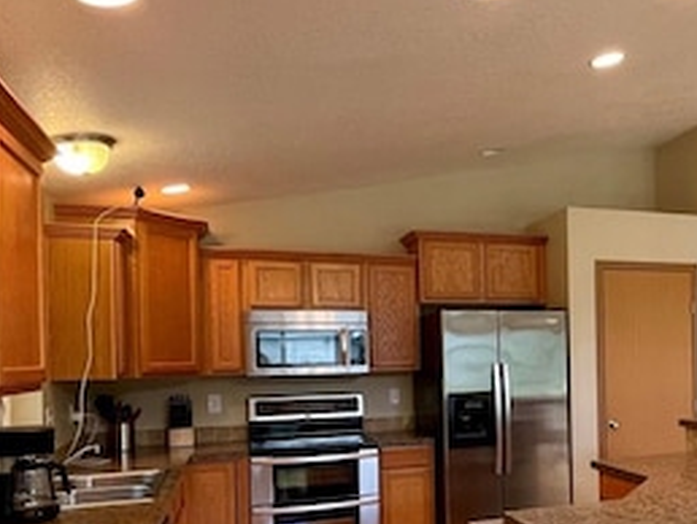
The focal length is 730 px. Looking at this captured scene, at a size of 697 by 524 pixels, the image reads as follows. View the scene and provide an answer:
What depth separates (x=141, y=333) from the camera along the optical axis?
4224 millimetres

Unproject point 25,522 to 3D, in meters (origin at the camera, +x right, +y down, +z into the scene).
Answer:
(-1.01, 0.87, 2.62)

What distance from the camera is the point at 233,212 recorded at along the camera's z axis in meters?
5.29

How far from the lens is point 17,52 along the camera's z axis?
2534 mm

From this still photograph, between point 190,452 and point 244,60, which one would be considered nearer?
point 244,60

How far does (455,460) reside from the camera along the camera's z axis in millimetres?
4472

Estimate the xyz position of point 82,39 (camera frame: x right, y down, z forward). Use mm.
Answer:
(-715, -618, 2466)

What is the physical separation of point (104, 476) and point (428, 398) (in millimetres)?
2166

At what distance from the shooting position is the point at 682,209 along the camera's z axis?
5.31 meters

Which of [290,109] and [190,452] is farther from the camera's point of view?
[190,452]

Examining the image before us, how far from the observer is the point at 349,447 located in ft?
14.7

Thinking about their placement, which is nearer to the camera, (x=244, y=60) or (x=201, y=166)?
(x=244, y=60)

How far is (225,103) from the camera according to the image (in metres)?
3.18

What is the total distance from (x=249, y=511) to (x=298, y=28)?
9.35 feet

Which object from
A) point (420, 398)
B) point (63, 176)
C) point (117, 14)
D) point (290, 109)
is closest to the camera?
point (117, 14)

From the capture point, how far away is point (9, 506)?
8.57ft

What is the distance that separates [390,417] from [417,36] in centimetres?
315

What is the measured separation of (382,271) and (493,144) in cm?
110

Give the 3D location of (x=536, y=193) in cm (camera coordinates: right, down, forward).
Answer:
(148, -53, 558)

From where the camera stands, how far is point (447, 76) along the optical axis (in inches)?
125

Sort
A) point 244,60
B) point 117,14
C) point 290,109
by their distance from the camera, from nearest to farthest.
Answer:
point 117,14 < point 244,60 < point 290,109

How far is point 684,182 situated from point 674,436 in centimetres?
199

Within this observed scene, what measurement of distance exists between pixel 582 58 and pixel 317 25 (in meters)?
1.32
